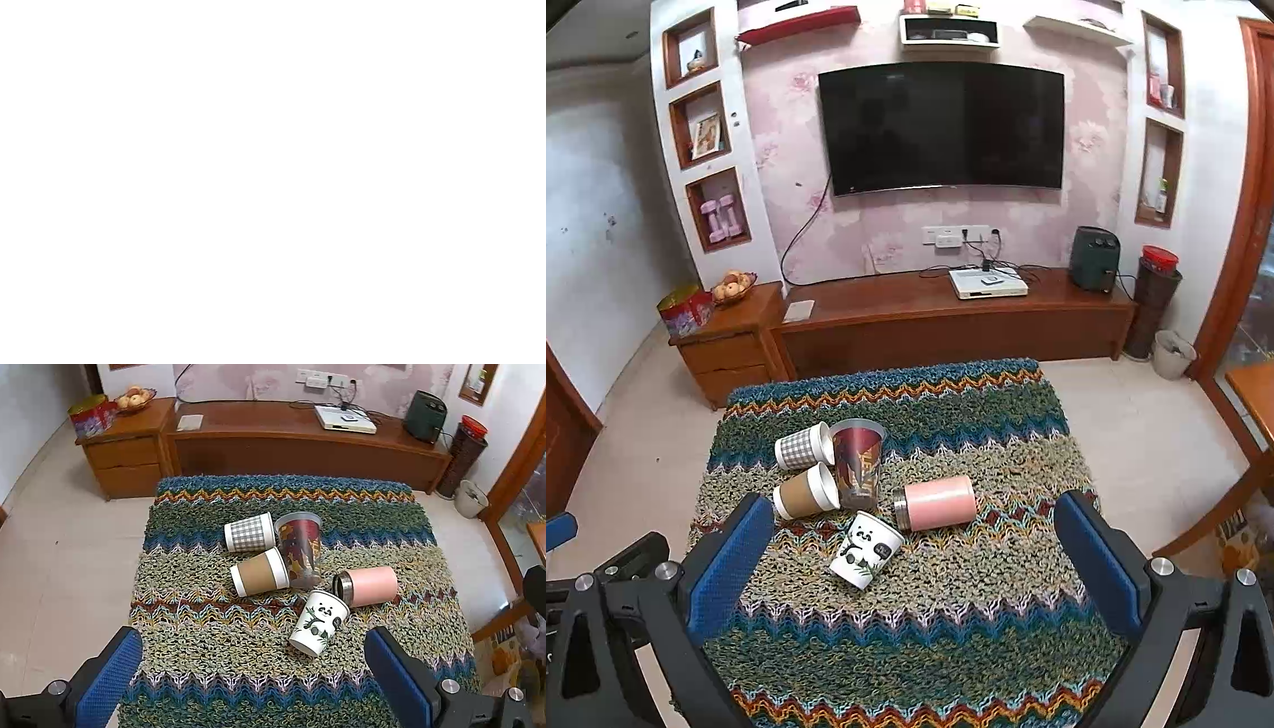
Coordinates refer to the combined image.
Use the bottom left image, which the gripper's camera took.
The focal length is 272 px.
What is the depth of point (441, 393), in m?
1.298
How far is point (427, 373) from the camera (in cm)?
121.0
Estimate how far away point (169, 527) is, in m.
0.545
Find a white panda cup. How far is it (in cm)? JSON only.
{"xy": [317, 622], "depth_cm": 37.3}
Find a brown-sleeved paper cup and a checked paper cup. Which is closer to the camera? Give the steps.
Brown-sleeved paper cup: pixel (259, 571), depth ≈ 42.2 cm
Checked paper cup: pixel (248, 532), depth ≈ 47.0 cm
Compare the depths: 42.2 < 47.0
Closer to the camera: brown-sleeved paper cup
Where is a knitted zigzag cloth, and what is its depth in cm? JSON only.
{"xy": [249, 698], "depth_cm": 36.6}
